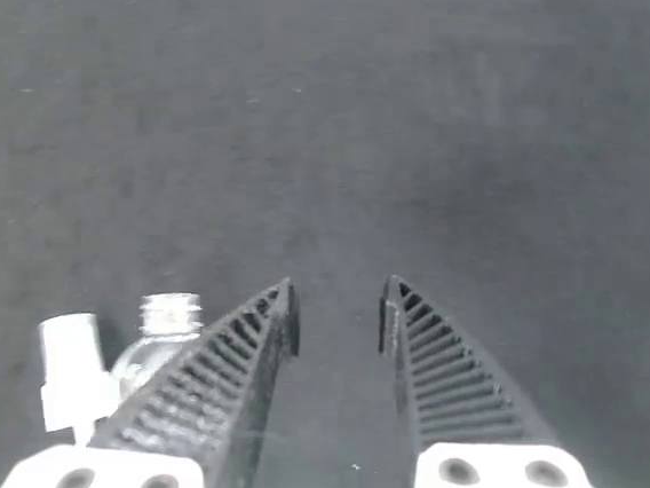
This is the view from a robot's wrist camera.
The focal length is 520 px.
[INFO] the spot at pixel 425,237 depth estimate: 212 millimeters
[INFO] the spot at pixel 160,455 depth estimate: 82 millimeters
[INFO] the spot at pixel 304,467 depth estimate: 202 millimeters
